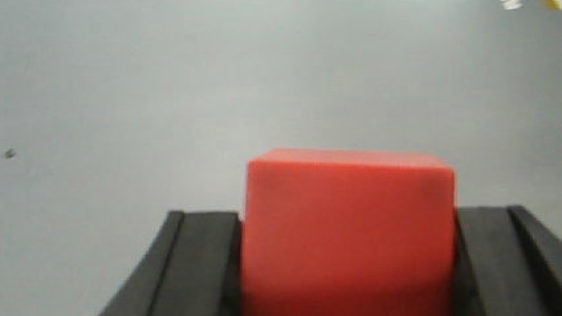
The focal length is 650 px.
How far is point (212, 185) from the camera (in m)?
1.505
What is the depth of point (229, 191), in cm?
147.6
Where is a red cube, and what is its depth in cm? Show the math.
Position in the image: (350, 229)
Edge pixels: (241, 259), (451, 267)
Size in the image = √((451 - 241)² + (267 - 259)²) = 210 px
Real size ≈ 3.5 cm
Distance from the camera = focal length · real size / size in the image = 650 · 3.5 / 210 = 10.8 cm
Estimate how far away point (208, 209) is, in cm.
142.2
